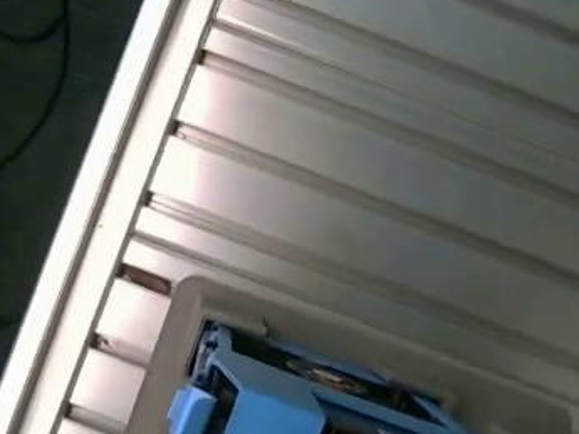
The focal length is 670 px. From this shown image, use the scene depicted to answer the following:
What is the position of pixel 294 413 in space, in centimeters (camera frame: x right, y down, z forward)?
(0.1, 5.6, 18.7)

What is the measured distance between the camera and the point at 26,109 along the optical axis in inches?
43.25

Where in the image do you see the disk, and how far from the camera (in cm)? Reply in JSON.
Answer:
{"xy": [361, 421], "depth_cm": 21.1}

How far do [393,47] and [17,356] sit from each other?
0.252m

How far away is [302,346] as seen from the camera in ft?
1.095

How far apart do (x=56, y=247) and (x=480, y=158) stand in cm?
22.5

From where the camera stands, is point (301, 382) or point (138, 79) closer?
point (301, 382)

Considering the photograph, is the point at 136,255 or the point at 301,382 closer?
the point at 301,382

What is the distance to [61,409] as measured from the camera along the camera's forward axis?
334 millimetres

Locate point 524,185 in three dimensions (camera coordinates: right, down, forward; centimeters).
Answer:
(12.1, -1.6, 35.8)

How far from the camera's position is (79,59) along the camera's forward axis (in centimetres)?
110.7

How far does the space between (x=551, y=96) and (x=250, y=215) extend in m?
0.168

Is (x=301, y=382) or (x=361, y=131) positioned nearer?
(x=301, y=382)

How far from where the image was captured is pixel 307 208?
13.69 inches

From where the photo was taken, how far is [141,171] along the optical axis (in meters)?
0.339

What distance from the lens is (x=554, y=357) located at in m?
0.358

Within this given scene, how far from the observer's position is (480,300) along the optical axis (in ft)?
1.165

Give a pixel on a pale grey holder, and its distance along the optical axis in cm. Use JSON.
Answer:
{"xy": [192, 315], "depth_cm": 32.9}

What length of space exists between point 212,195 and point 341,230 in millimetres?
69
